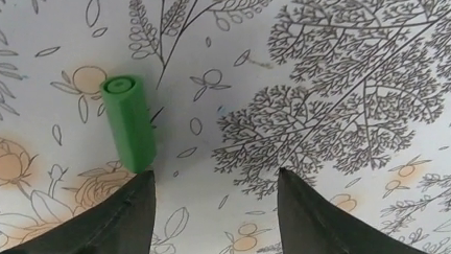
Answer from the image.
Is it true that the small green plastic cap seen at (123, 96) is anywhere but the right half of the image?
yes
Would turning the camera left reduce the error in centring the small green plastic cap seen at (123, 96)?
yes
